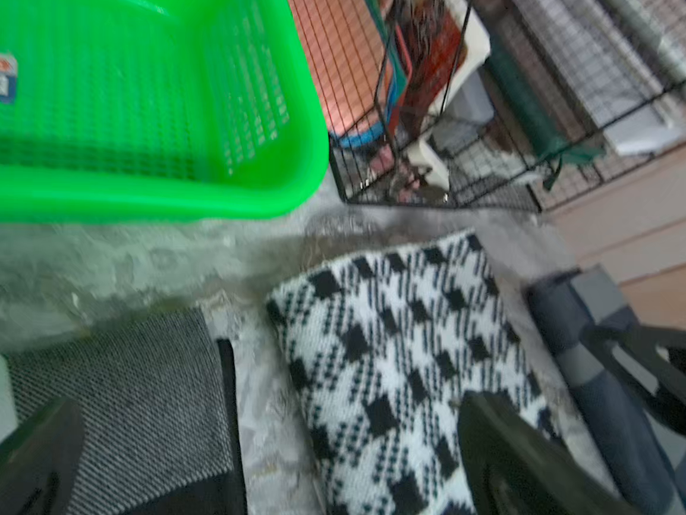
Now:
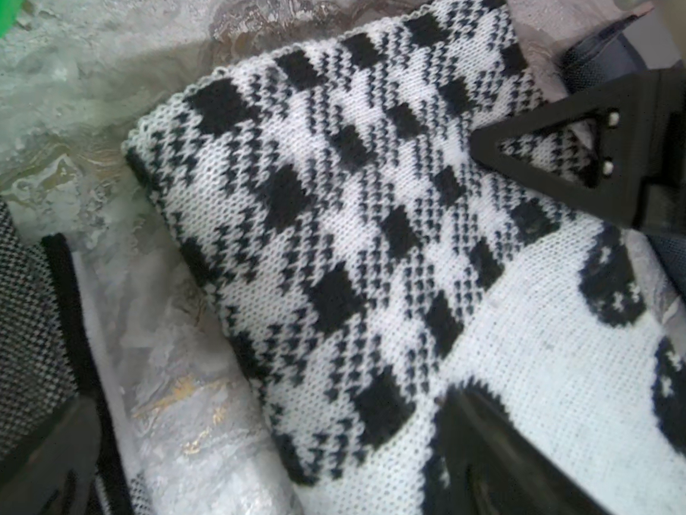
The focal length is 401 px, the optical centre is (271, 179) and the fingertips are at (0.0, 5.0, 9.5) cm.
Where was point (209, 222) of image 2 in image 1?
[312, 349]
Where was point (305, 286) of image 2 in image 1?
[363, 402]
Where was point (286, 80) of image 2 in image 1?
[357, 273]
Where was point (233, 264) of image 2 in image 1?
[322, 378]
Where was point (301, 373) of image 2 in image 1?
[357, 459]
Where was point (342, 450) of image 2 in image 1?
out of view
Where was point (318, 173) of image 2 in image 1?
[373, 333]
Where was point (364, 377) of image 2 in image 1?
[396, 473]
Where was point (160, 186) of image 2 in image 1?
[286, 323]
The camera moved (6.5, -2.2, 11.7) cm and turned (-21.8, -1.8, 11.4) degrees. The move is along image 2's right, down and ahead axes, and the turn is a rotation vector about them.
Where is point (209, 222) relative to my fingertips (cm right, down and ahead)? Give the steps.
Match in image 1: (312, 349)
Lens distortion: small
With the camera's turn undone = (312, 349) rotated by (21.8, 1.8, -11.4) degrees = (337, 177)
Shift in x = 337 - 209 = 128 px
Pixels from centre = 337 - 271 = 66 px
Depth = (focal length × move right - pixels from centre × move ahead) / shift = (401 × 6.5 - 66 × 11.7) / 128 = (2606.5 - 772.2) / 128 = 1834.3 / 128 = 14.3 cm
Right of the camera = (x - centre x) × depth / focal length = (209 - 271) × 14.3 / 401 = -2.2 cm
Down from the camera = (y - centre y) × depth / focal length = (222 - 179) × 14.3 / 401 = 1.5 cm
From the fingertips = (right, down, depth) - fingertips = (-2.2, 1.5, 14.3) - (0.0, 5.0, 9.5) = (-2.2, -3.5, 4.8) cm
If I closed now, would that point be between the fingertips? no
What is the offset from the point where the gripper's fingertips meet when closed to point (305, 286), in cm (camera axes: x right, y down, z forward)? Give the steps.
Match in image 1: (363, 402)
Lens distortion: small
With the camera's turn undone = (363, 402) rotated by (21.8, 1.8, -11.4) degrees = (389, 212)
Shift in x = 389 - 305 = 84 px
Pixels from centre = 389 - 271 = 118 px
Depth = (focal length × move right - pixels from centre × move ahead) / shift = (401 × 6.5 - 118 × 11.7) / 84 = (2606.5 - 1380.6) / 84 = 1225.9 / 84 = 14.6 cm
Right of the camera ≈ 1.3 cm
Down from the camera ≈ 3.6 cm
From the fingertips = (right, down, depth) - fingertips = (1.3, 3.6, 14.6) - (0.0, 5.0, 9.5) = (1.3, -1.4, 5.1) cm
If I closed now, would that point be between the fingertips? no
